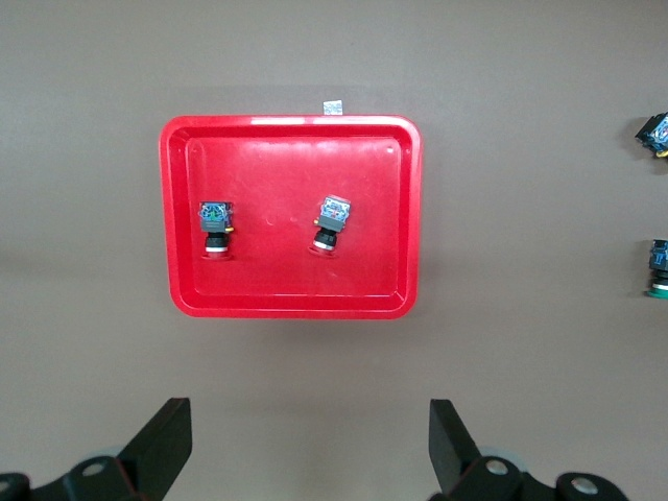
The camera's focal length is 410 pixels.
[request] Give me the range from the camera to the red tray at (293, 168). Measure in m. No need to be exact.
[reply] The photo places the red tray at (293, 168) at a depth of 0.53 m.
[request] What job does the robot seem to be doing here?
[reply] Sorting small parts with a tray
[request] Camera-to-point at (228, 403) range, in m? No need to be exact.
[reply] The distance between the lens and the point at (228, 403) is 0.60 m.
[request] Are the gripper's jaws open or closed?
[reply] Open
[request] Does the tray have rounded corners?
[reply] Yes, its corners are rounded.
